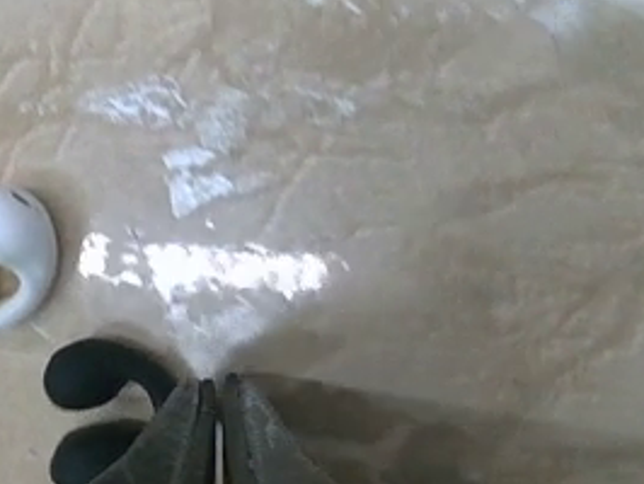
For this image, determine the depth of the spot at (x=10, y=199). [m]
roughly 0.145 m
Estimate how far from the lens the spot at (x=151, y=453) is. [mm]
roughly 105 mm
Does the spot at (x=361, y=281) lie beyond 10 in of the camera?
no
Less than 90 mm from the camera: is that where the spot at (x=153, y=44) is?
no
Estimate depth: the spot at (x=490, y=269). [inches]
roughly 5.3 in
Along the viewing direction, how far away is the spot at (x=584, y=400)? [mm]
roughly 134 mm
